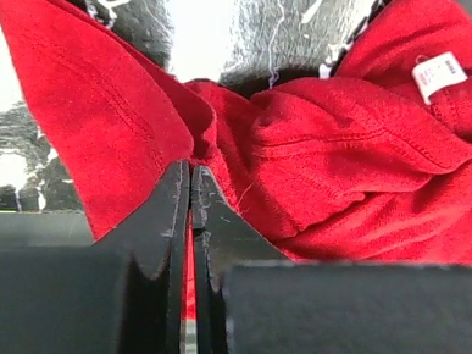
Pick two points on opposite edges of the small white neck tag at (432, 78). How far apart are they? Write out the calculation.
True span: about 2.3 cm
Endpoints: (419, 87), (458, 63)
Span in pixels = sqrt((458 - 419)^2 + (87 - 63)^2) = 46 px
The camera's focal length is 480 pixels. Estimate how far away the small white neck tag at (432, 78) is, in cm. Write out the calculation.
Depth = focal length * true span / span in pixels = 480 * 2.3 / 46 = 24.0 cm
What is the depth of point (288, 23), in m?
0.257
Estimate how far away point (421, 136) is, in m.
0.232
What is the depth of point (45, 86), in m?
0.235
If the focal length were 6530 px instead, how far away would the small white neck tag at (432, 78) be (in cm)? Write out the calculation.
Depth = focal length * true span / span in pixels = 6530 * 2.3 / 46 = 326.5 cm
